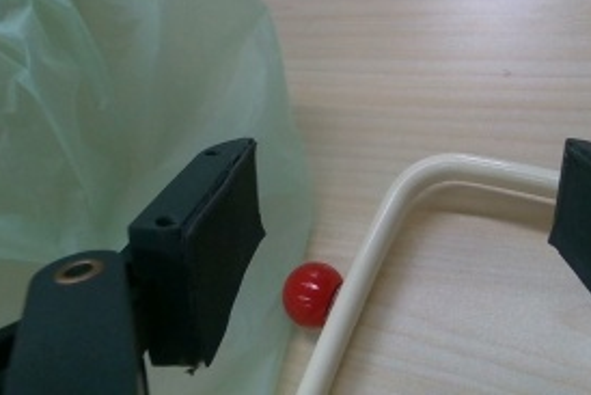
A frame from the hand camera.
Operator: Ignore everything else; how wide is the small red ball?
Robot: 0.020 m
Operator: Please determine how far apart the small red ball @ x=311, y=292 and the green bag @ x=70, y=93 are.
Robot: 0.106 m
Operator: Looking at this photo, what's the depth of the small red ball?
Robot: 0.177 m
